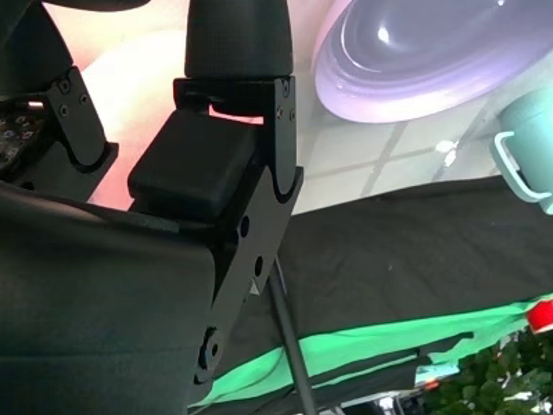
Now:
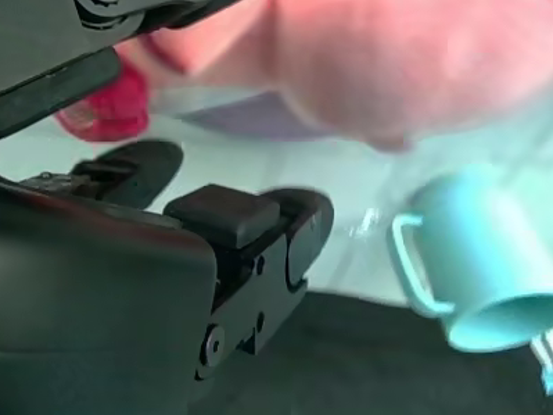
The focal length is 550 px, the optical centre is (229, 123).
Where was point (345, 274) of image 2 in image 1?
[445, 172]
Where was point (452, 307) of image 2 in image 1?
[548, 195]
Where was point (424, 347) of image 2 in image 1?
[480, 190]
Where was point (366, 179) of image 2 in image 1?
[468, 113]
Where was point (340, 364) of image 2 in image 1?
[418, 220]
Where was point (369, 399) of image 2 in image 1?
[446, 241]
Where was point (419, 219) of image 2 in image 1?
[511, 133]
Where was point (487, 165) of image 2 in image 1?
out of view
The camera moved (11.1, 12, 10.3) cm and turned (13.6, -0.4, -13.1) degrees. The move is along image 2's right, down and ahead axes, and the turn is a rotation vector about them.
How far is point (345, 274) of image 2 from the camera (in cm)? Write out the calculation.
In image 1: (445, 172)
Lens distortion: small
Corrected for the turn = (445, 172) rotated by (-13.6, 0.4, 13.1) degrees = (430, 361)
Shift in y = 361 - 274 = 87 px
Pixels from centre = 361 - 123 = 238 px
Depth = (focal length * move down - pixels from centre * move ahead) / shift = (550 * 12 - 238 * 10.3) / 87 = (6600 - 2451.4) / 87 = 4148.6 / 87 = 47.7 cm
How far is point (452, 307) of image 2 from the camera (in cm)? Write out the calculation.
In image 1: (548, 195)
Lens distortion: small
Corrected for the turn = (548, 195) rotated by (-13.6, 0.4, 13.1) degrees = (536, 414)
Shift in y = 414 - 307 = 107 px
Pixels from centre = 414 - 123 = 291 px
Depth = (focal length * move down - pixels from centre * move ahead) / shift = (550 * 12 - 291 * 10.3) / 107 = (6600 - 2997.3) / 107 = 3602.7 / 107 = 33.7 cm
